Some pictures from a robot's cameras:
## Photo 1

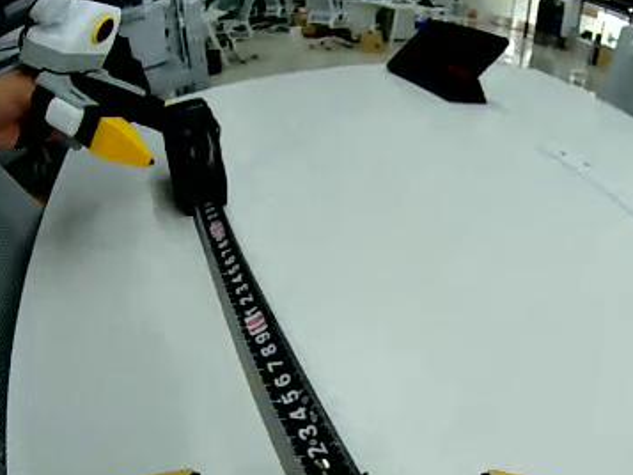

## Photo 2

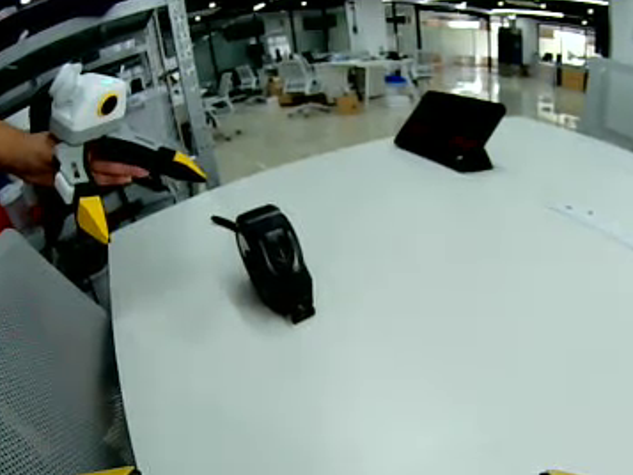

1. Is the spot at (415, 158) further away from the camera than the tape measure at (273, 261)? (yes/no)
Yes
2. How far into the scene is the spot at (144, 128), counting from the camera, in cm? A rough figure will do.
117
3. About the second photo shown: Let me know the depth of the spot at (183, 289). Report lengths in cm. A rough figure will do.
40
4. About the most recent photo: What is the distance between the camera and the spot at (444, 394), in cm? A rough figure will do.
24
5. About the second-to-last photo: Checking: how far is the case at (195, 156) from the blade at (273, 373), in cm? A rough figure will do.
18
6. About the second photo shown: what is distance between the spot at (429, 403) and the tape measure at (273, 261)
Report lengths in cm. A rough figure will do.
17
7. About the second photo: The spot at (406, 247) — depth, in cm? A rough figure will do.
41
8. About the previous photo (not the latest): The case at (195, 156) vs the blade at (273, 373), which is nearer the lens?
blade
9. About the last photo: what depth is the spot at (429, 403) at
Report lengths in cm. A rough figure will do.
23
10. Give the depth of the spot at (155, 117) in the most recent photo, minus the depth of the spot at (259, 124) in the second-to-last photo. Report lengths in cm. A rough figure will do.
74
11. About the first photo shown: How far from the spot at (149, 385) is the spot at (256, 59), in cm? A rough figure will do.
407
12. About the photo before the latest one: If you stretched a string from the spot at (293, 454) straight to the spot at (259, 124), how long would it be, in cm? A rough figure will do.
39
